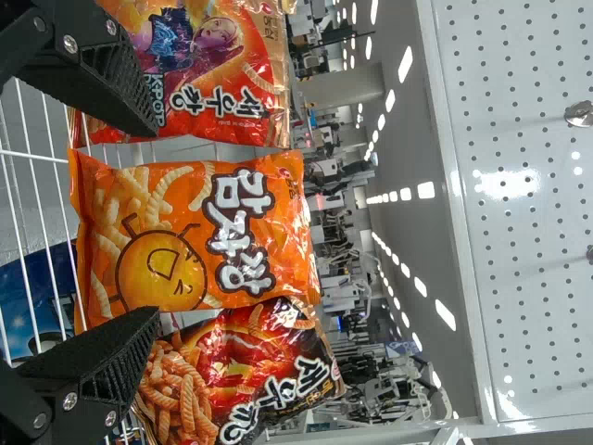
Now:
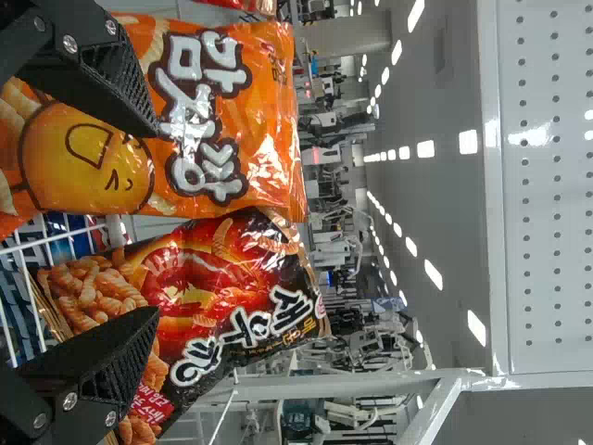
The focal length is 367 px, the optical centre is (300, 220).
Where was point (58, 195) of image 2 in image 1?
[142, 301]
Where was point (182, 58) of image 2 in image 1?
[225, 193]
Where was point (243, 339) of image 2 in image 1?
[275, 402]
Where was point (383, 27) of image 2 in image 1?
[375, 78]
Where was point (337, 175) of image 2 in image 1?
[341, 219]
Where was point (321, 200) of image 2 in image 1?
[327, 245]
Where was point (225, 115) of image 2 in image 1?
[257, 230]
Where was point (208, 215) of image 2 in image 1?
[245, 304]
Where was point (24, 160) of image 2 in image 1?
[119, 279]
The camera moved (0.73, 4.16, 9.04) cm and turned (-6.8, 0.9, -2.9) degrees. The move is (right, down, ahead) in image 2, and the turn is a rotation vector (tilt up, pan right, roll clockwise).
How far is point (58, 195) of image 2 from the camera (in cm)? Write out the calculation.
In image 1: (142, 301)
Lens distortion: small
Corrected for the turn = (142, 301) rotated by (6.8, -0.9, 2.9) degrees = (135, 249)
Shift in x = 135 - 58 = 77 px
Pixels from centre = 135 - 300 = -165 px
Depth = (focal length * move right - pixels from centre * move ahead) / shift = (367 * 0.73 - (-165) * 9.04) / 77 = (267.91 - (-1491.6)) / 77 = 1759.51 / 77 = 22.9 cm
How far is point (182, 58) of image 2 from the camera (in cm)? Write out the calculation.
In image 1: (225, 193)
Lens distortion: small
Corrected for the turn = (225, 193) rotated by (6.8, -0.9, 2.9) degrees = (220, 144)
Shift in y = 144 - 58 = 86 px
Pixels from centre = 144 - 220 = -76 px
Depth = (focal length * move down - pixels from centre * move ahead) / shift = (367 * 4.16 - (-76) * 9.04) / 86 = (1526.72 - (-687.04)) / 86 = 2213.76 / 86 = 25.7 cm
